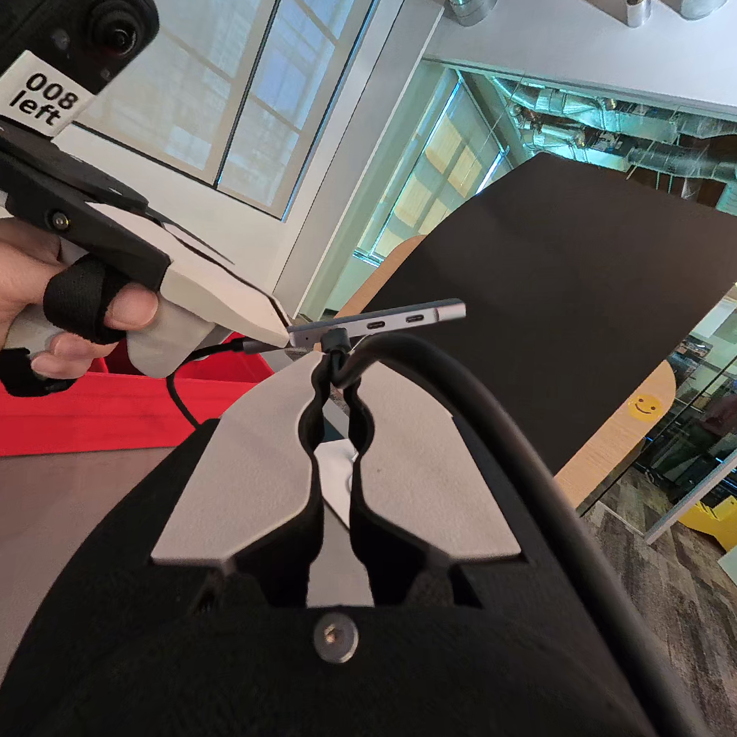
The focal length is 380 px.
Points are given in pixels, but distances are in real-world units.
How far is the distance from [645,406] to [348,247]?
361.9 cm

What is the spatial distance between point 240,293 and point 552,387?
1.085 ft

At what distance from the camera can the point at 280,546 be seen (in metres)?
0.066

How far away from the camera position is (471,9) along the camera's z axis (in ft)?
9.082

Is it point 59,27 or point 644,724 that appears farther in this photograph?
point 59,27

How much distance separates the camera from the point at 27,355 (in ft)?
0.569

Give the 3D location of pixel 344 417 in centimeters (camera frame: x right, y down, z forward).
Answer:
(-4.6, 9.1, 68.6)

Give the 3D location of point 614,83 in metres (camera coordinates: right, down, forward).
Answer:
(1.445, -1.684, 2.380)

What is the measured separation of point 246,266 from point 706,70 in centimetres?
322.8

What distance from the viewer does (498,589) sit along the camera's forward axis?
6.0cm

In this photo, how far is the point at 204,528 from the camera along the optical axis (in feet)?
0.216

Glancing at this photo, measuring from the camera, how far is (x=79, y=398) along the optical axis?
30.4cm

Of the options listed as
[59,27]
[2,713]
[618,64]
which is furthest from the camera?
[618,64]

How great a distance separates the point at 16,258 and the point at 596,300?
0.463 meters

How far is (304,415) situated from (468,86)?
505.9 centimetres

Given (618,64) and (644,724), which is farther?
(618,64)

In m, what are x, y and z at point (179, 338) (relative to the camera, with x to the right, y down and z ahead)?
(-0.083, -0.013, 0.159)

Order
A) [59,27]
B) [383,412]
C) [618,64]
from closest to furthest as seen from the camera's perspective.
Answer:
[383,412] → [59,27] → [618,64]

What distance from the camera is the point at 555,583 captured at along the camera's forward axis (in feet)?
0.204

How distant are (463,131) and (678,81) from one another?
2.665 meters

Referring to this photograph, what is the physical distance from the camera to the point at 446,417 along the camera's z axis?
98mm

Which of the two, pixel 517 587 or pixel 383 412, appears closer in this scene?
pixel 517 587

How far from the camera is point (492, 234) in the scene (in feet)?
1.589
